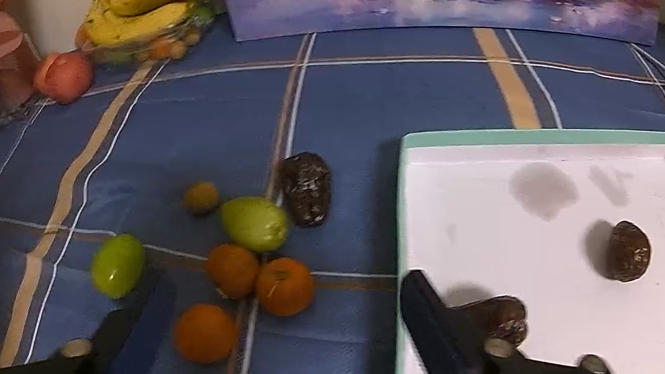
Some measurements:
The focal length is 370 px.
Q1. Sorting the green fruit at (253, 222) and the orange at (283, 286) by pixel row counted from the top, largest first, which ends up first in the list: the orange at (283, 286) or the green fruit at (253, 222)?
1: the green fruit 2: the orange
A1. 2

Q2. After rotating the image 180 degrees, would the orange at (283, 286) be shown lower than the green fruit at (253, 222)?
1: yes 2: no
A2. 2

